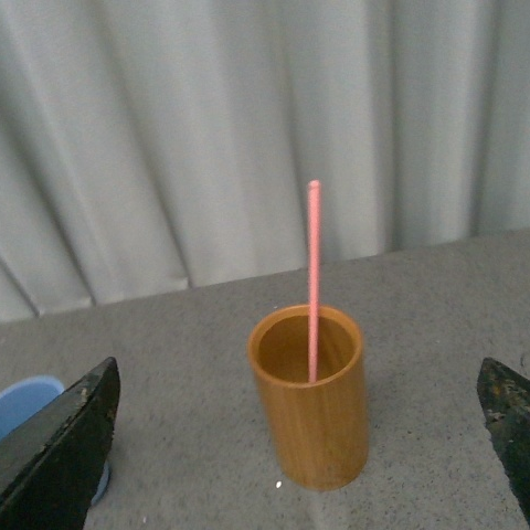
The length of the cup at (316, 419) is about 0.151 meters.
The range from the camera to the cup at (316, 419) is 0.298 meters.
The salmon-pink chopstick at (314, 187) has a depth from the camera of 0.316 meters.
The cup at (316, 419) is approximately 0.075 meters in width.
